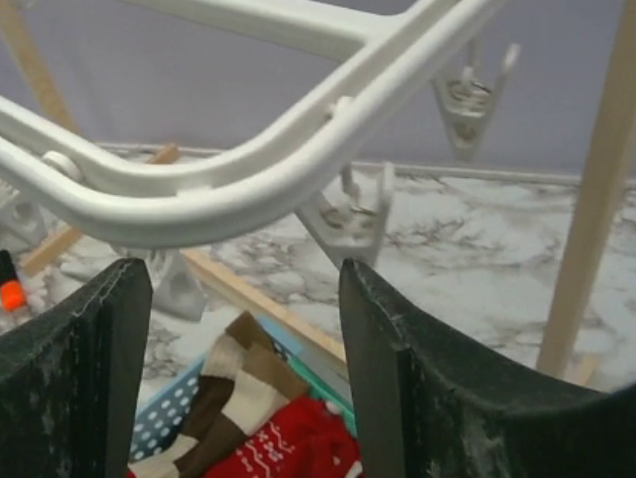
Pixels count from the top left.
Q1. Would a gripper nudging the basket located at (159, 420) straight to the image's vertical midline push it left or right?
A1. right

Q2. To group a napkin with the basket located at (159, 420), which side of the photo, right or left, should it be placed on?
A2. left

